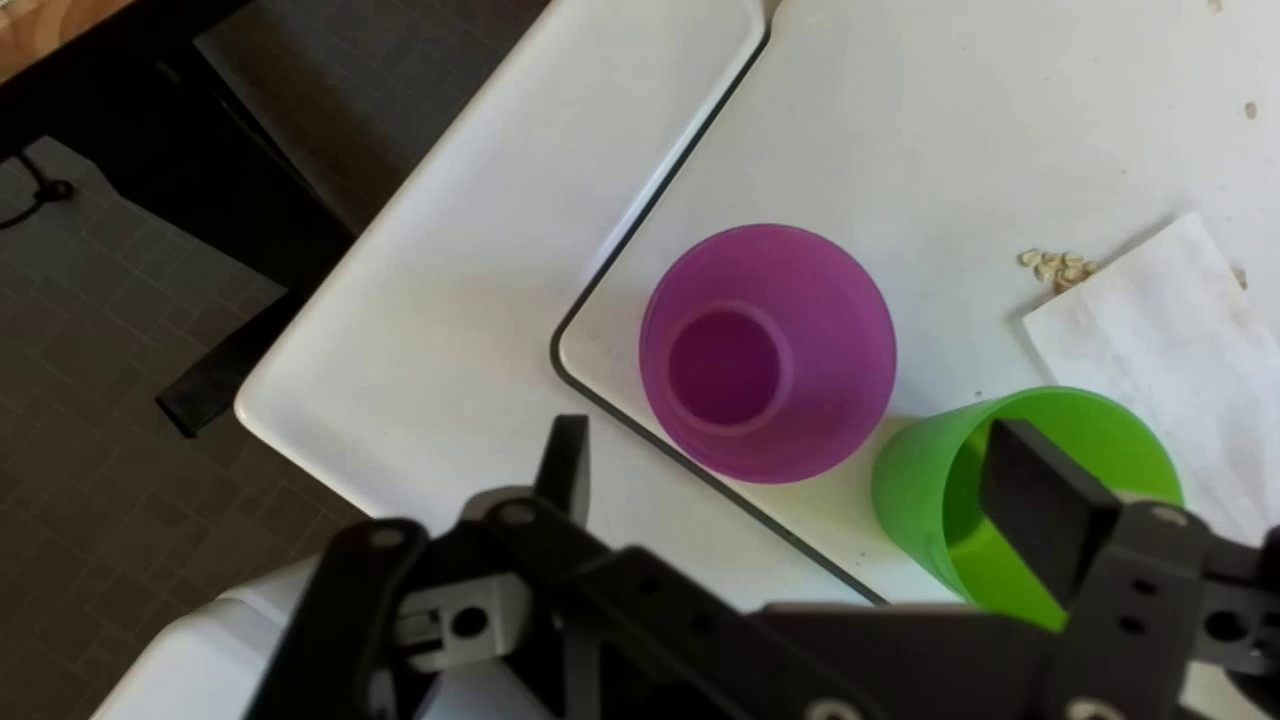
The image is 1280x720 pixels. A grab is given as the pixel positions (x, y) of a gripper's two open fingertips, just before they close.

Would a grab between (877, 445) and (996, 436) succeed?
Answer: Yes

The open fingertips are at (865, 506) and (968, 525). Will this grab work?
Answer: Yes

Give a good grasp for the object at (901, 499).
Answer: [[921, 373], [931, 618]]

